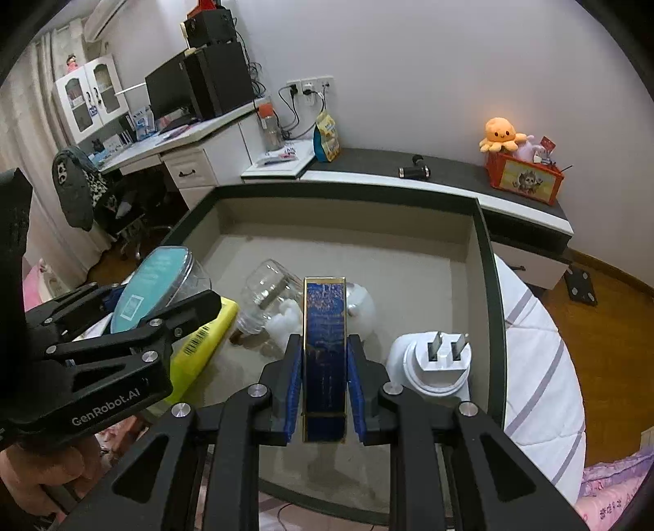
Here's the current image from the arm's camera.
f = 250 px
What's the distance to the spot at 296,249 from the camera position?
25.3 cm
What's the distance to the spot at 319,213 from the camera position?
24.9 cm
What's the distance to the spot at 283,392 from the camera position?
7.7 cm
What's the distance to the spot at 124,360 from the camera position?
7.2 cm
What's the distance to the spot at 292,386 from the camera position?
8.1 cm
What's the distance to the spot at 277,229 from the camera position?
27.2 cm
